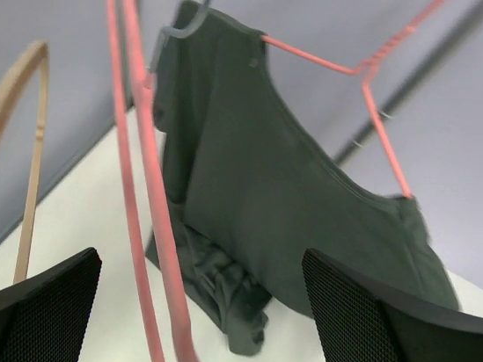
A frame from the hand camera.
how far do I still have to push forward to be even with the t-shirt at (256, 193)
0.199 m in the pointing direction.
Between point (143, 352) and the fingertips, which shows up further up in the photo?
The fingertips are further up in the photo.
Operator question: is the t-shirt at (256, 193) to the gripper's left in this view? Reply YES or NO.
NO.
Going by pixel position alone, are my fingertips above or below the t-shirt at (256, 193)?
In the 2D image, the fingertips are below the t-shirt at (256, 193).
